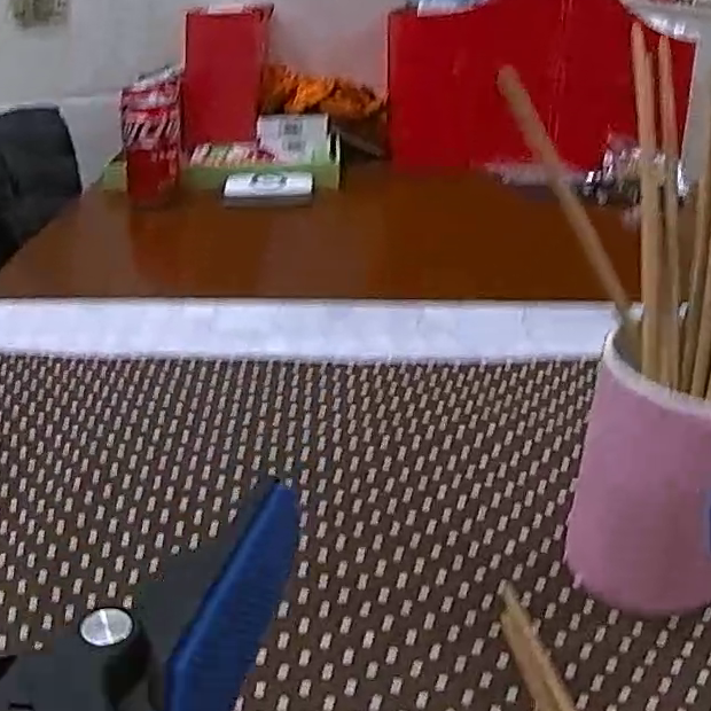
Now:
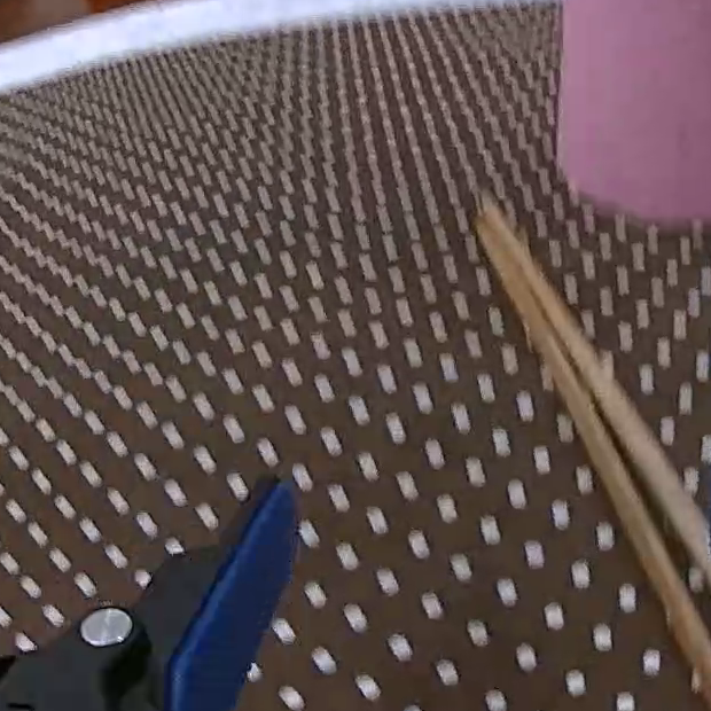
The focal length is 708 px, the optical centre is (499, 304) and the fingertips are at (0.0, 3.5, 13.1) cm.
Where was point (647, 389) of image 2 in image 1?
out of view
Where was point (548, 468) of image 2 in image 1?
out of view
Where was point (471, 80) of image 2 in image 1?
[495, 444]
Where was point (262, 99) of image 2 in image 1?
[304, 428]
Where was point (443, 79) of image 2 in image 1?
[470, 439]
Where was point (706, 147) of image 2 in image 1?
[689, 561]
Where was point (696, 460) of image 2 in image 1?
out of view
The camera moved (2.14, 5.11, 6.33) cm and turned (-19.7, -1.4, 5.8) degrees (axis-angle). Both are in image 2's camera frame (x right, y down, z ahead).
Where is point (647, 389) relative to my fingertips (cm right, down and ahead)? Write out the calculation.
In image 1: out of view, so can't triangulate
Depth by eye ≈ 18.8 cm
Right of the camera = (x − centre x) × depth ÷ focal length = (647 − 499) × 18.8 ÷ 708 = 3.9 cm
Down from the camera = (y − centre y) × depth ÷ focal length = (389 − 304) × 18.8 ÷ 708 = 2.3 cm
Offset = (right, down, depth) − fingertips = (3.9, 2.3, 18.8) − (0.0, 3.5, 13.1) = (3.9, -1.2, 5.7) cm
Would closing now pinch that exact spot? no
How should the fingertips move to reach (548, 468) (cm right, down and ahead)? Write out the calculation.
In image 1: out of view, so can't triangulate
Depth by eye ≈ 17.4 cm
Right of the camera = (x − centre x) × depth ÷ focal length = (548 − 499) × 17.4 ÷ 708 = 1.2 cm
Down from the camera = (y − centre y) × depth ÷ focal length = (468 − 304) × 17.4 ÷ 708 = 4.0 cm
Offset = (right, down, depth) − fingertips = (1.2, 4.0, 17.4) − (0.0, 3.5, 13.1) = (1.2, 0.5, 4.3) cm
Would closing now pinch that exact spot? no
